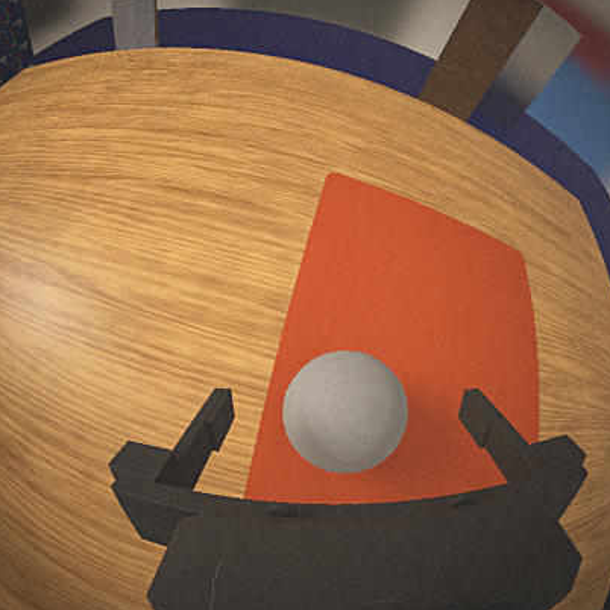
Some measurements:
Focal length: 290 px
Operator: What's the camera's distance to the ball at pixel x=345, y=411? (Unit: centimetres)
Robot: 11.8 cm.
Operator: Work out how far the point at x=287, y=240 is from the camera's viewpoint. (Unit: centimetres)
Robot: 22.8 cm.
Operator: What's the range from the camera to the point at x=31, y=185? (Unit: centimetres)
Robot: 20.7 cm.
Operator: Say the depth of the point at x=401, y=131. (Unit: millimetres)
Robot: 336 mm.
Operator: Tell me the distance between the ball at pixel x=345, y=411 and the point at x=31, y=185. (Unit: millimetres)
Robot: 377 mm.
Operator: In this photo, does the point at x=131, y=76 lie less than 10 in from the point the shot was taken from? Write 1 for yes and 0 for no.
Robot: 0
